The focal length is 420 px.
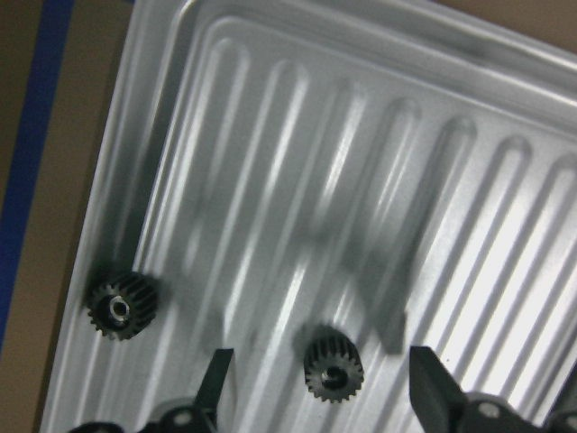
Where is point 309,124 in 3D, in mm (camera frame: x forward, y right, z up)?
(144, 7, 31)

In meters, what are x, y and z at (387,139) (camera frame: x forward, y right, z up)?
(0.144, 0.033, 0.027)

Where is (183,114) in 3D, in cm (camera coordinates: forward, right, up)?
(14.4, -3.7, 3.5)

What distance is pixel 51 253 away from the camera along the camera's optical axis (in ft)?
0.52

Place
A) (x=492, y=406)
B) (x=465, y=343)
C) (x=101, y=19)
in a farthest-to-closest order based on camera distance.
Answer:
(x=465, y=343) → (x=101, y=19) → (x=492, y=406)

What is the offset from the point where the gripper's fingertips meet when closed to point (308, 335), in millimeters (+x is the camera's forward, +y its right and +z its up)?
(1, -5, 12)

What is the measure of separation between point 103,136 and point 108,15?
0.131 feet

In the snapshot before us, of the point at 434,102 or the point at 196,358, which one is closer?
the point at 434,102

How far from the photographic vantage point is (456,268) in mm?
154

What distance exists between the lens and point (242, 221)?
15.2 cm

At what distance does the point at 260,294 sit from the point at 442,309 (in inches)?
2.70

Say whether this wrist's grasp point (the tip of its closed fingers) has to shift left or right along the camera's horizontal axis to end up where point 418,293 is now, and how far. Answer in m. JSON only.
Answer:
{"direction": "right", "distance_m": 0.036}

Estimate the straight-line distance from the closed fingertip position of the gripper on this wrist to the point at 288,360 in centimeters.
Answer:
1.3

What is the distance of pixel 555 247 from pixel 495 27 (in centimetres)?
8.0

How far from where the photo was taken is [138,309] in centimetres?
14.7

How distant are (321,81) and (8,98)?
109 mm

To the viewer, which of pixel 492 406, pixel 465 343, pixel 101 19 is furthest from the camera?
pixel 465 343

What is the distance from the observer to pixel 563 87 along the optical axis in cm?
13.9

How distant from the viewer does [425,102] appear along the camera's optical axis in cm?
14.2

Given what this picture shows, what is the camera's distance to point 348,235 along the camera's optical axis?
15.2cm

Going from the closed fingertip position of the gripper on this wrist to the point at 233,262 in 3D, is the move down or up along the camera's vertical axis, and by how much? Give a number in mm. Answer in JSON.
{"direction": "up", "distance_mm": 41}

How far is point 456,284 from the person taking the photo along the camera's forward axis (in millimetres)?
155

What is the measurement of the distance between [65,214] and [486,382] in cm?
17.3

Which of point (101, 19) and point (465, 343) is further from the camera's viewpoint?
point (465, 343)

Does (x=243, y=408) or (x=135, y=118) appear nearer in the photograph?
(x=135, y=118)

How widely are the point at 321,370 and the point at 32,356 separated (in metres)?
0.12

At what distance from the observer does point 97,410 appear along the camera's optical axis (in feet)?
0.55
